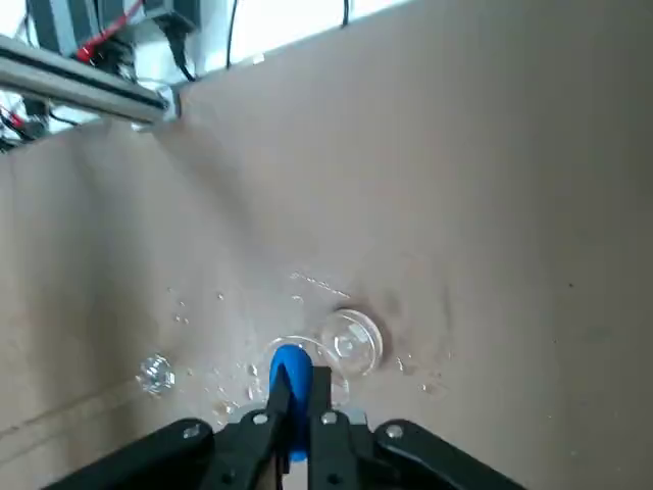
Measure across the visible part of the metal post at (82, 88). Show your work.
Physical size ≈ 4.7 cm
Edge pixels: (76, 106), (90, 66)
Size in pixels = √((90 - 76)² + (106 - 66)²) = 42 px
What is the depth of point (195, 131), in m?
0.514
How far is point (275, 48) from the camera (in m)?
0.463
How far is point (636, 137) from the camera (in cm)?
33.8
